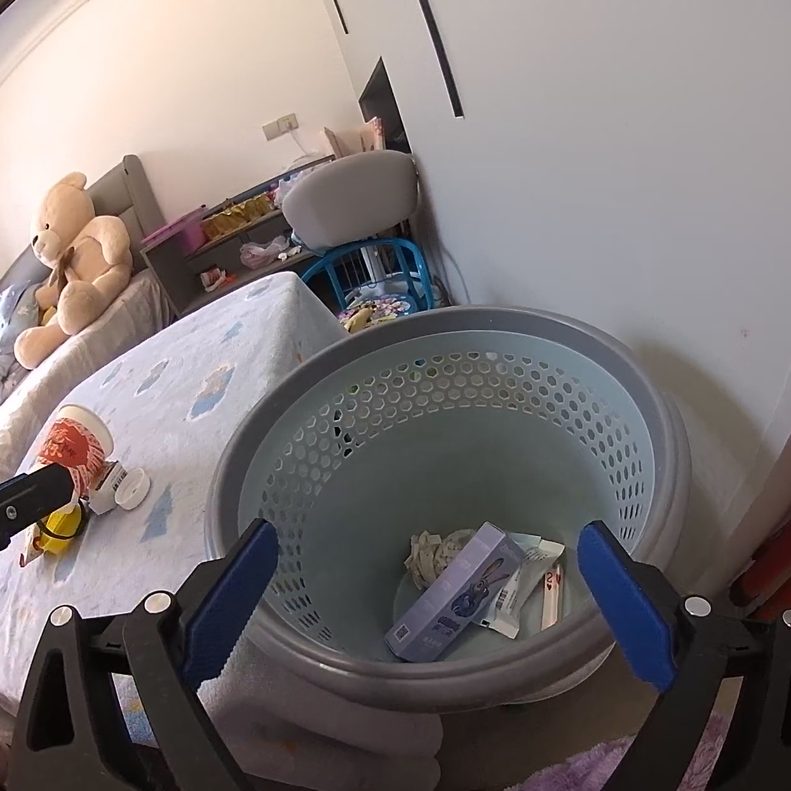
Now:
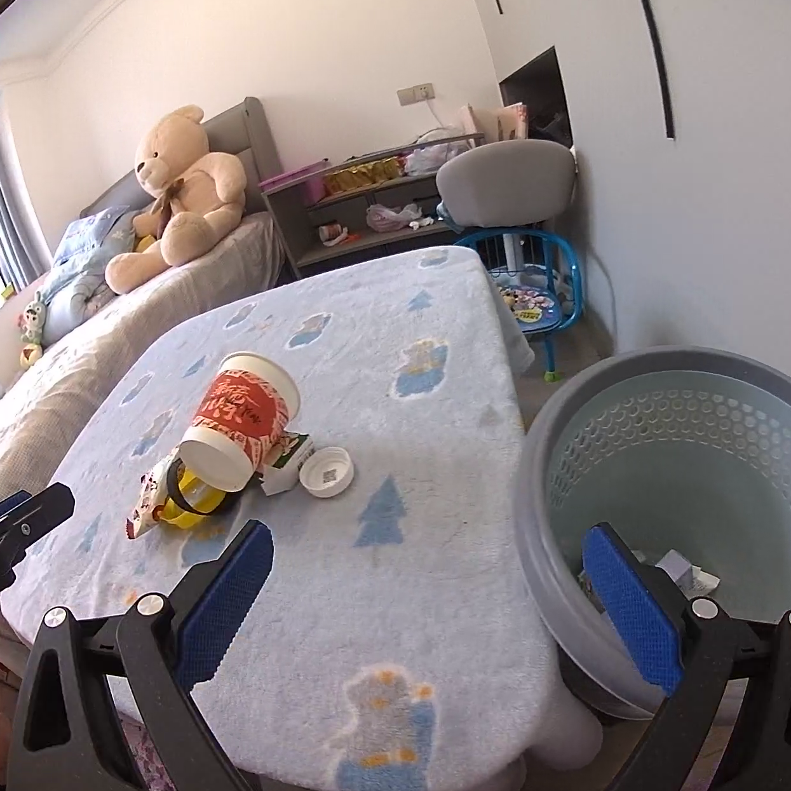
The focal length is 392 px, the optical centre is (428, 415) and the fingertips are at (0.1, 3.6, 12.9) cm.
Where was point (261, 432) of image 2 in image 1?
[77, 463]
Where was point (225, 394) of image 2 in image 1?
[52, 437]
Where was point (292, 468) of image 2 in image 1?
[108, 489]
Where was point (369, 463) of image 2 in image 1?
[160, 477]
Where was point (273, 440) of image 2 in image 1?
[92, 469]
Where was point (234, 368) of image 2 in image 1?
[60, 417]
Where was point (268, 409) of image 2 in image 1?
[81, 444]
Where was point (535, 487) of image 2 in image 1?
[216, 488]
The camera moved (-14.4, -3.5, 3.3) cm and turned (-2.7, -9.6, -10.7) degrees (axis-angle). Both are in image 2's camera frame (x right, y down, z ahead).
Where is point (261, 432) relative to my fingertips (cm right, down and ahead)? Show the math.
Match in image 1: (77, 463)
Lens distortion: too large to triangulate
Depth ≈ 23.9 cm
Right of the camera ≈ -10.9 cm
Down from the camera ≈ 1.1 cm
From the fingertips = (right, down, depth) − fingertips = (-10.9, 1.1, 23.9) − (0.1, 3.6, 12.9) = (-11.0, -2.5, 11.0) cm
If I closed now, would that point be between the fingertips? no
